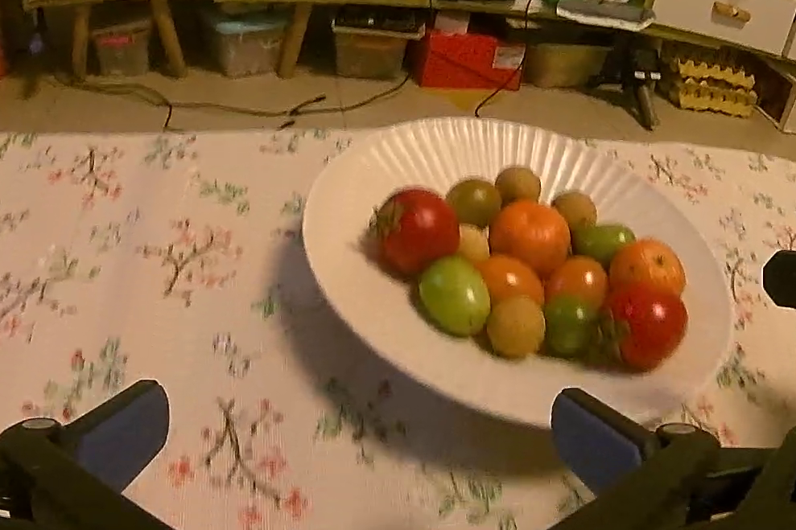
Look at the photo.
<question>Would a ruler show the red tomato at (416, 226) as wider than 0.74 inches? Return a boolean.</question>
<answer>true</answer>
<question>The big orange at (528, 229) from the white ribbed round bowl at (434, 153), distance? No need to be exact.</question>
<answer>3 inches</answer>
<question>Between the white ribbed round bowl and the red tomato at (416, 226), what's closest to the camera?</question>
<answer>the red tomato</answer>
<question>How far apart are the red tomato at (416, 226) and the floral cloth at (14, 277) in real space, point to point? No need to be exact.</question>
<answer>8 inches</answer>
